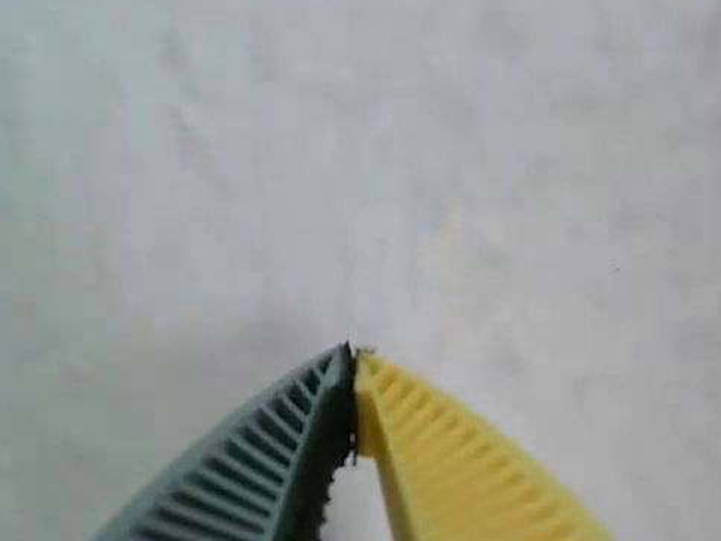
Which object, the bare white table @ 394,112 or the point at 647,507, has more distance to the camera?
the bare white table @ 394,112
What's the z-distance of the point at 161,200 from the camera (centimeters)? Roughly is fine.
16 cm
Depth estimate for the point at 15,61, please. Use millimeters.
170 mm
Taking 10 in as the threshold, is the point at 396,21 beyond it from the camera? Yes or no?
no
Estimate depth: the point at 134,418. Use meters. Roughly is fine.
0.15 m
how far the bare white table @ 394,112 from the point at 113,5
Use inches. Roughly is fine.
3 in
